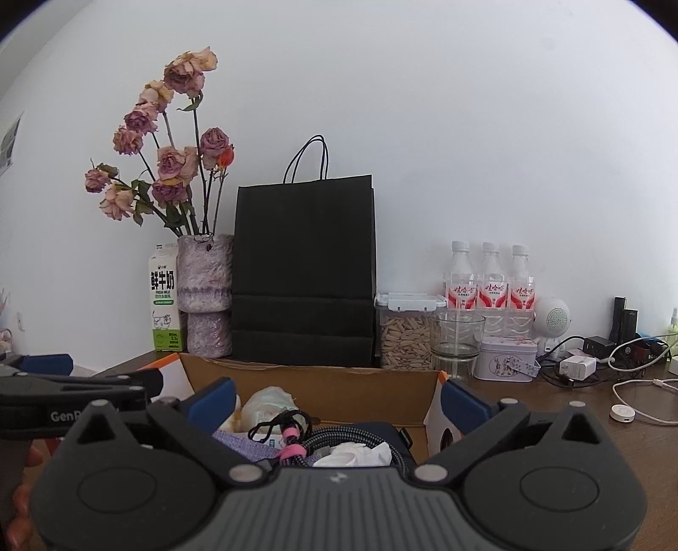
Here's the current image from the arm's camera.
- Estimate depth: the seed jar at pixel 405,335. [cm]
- 51.2 centimetres
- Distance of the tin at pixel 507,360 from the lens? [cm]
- 45.9 centimetres
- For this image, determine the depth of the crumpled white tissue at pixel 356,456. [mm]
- 198 millimetres
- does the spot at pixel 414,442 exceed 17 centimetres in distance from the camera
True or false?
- true
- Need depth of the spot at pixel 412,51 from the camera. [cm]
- 53.2 centimetres
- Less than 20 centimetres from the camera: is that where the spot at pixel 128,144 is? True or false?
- false
